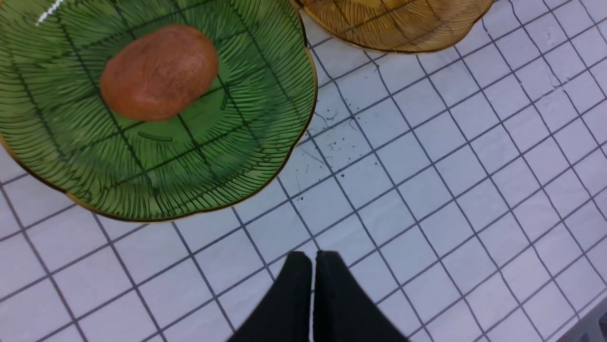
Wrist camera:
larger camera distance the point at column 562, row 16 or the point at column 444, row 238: The point at column 562, row 16.
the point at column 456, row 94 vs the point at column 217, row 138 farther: The point at column 456, row 94.
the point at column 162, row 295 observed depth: 340 mm.
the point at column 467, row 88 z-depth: 453 mm.
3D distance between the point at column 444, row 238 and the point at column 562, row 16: 316 mm.
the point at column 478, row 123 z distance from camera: 448 mm.
